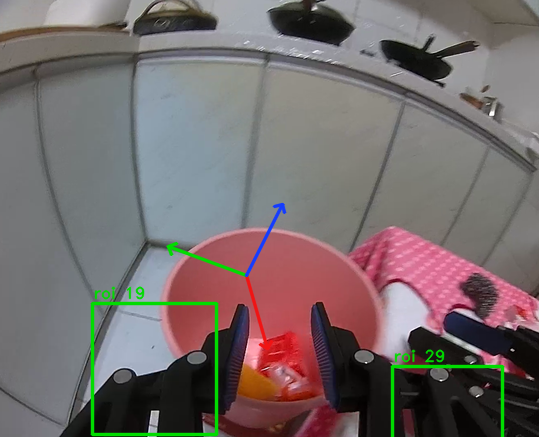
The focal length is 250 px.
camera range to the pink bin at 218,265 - 30.5cm
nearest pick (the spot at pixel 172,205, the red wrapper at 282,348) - the red wrapper at 282,348
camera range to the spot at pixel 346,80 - 58.0cm
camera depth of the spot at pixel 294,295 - 35.1cm
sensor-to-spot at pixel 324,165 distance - 72.2cm
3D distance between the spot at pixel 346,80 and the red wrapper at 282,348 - 64.8cm
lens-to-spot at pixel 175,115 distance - 64.7cm
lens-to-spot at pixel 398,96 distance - 58.7cm
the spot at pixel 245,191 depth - 77.8cm
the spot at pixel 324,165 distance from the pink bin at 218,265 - 51.9cm
